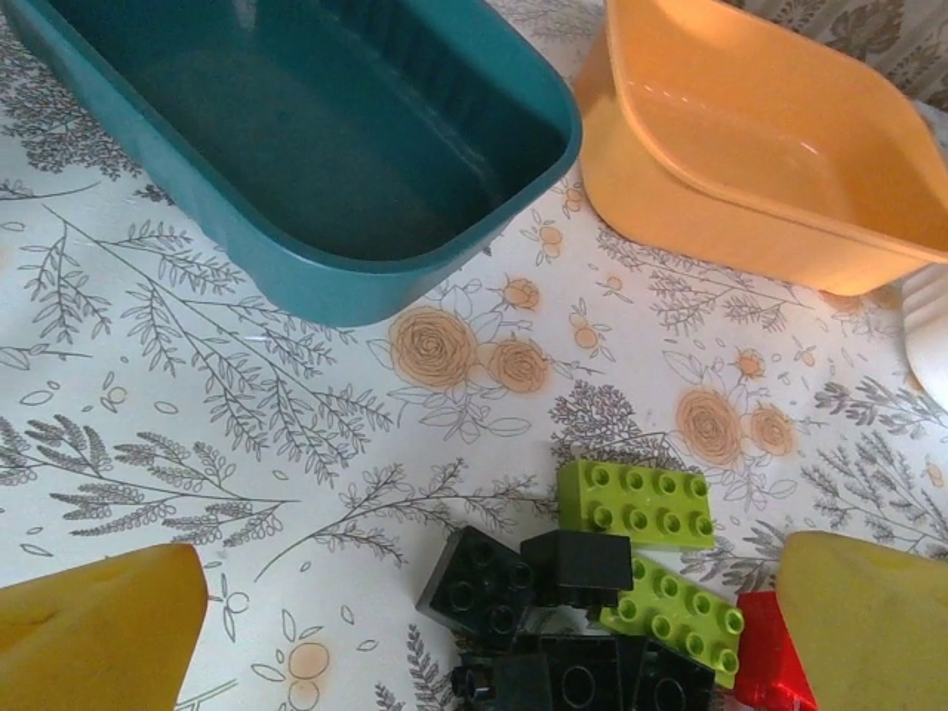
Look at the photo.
For someone behind the camera facing the same way, is the lime green lego seen at (656, 507) on their right-hand side? yes
Does moving the orange tray seen at (748, 148) to the image centre require increasing its x-coordinate? no
